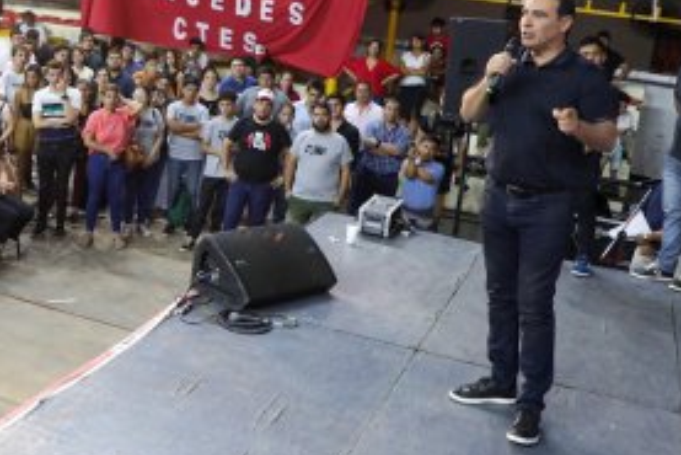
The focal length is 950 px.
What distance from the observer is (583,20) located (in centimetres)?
1436

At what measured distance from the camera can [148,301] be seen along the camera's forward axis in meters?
7.36

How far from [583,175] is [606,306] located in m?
2.30

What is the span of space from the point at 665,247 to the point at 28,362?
4.12 meters

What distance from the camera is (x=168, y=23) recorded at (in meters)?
10.8

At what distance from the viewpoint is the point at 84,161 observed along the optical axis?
8.82m

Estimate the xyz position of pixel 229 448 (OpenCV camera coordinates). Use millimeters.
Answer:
(-417, 814, 3605)

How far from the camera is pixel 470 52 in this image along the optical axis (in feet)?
23.0

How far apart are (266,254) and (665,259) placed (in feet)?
9.16

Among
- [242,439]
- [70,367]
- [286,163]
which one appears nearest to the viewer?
[242,439]

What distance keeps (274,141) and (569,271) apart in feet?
9.03

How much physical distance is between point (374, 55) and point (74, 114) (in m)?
4.06

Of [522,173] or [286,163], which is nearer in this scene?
[522,173]

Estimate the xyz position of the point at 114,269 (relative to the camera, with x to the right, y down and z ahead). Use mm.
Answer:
(-1913, 362, 7975)

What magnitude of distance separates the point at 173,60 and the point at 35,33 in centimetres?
203

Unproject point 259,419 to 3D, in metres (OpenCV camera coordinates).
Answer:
(-0.33, 0.75, 3.86)

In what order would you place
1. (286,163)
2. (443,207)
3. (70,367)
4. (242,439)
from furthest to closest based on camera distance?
(443,207), (286,163), (70,367), (242,439)

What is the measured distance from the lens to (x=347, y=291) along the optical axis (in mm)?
5591

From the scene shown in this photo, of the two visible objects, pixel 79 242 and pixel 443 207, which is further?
pixel 443 207

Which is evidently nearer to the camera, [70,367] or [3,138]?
[70,367]

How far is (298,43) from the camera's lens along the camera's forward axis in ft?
34.2

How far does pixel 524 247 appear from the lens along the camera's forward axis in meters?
3.84

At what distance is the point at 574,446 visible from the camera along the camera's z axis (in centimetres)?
405
